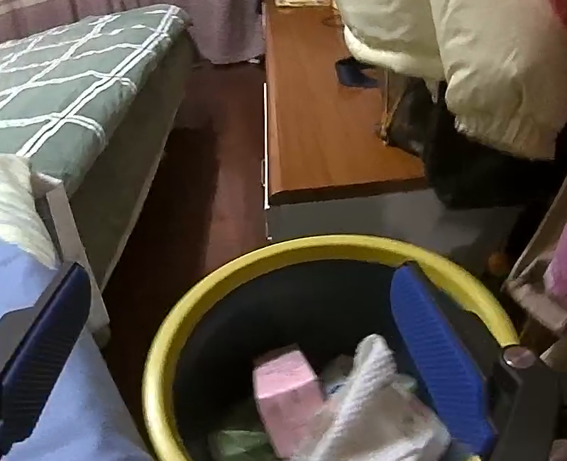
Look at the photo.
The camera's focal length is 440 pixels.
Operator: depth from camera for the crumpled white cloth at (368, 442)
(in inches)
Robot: about 10.0 inches
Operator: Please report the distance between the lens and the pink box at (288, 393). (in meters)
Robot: about 0.267 meters
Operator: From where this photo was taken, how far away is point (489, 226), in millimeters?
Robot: about 650 millimeters
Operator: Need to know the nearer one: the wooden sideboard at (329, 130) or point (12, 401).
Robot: point (12, 401)
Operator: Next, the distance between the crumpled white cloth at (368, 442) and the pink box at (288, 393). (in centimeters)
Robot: about 6.2 centimeters
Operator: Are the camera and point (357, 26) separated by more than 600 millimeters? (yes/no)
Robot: no
